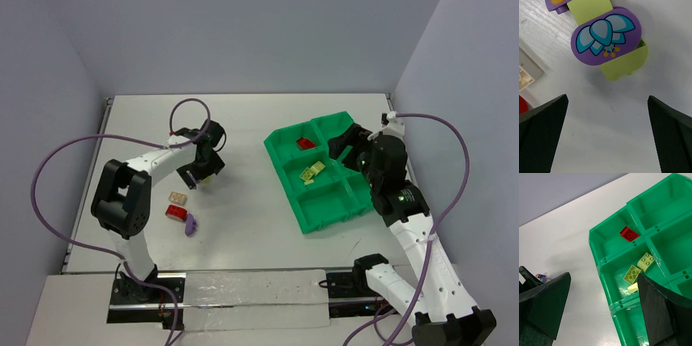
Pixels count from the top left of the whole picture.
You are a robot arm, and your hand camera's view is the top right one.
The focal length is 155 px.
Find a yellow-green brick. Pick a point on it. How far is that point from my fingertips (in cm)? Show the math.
Where the fingertips would meet: pixel (607, 97), depth ≈ 14.9 cm
Yellow-green brick: pixel (623, 64), depth ≈ 14.1 cm
Ahead = object depth − fingertip depth = 14.1 − 14.9 = -0.8 cm
Right of the fingertips ≈ 1.6 cm
Down from the fingertips ≈ -3.1 cm
Total distance = √(ahead² + right² + down²) = √((-0.8)² + 1.6² + (-3.1)²) = 3.6 cm
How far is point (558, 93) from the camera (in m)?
0.194
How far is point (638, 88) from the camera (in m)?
0.191
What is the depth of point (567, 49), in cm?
16.7
